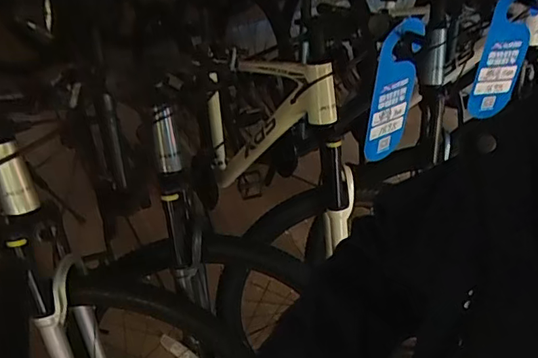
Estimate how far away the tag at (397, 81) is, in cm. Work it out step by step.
Edge pixels: (408, 17), (381, 160)
Actual span: about 25.4 cm
Span in the image = sqrt((408 - 381)^2 + (160 - 17)^2) = 146 px
Focal length: about 510 px
Distance from the camera = focal length * actual span / span in the image = 510 * 25.4 / 146 = 88.7 cm
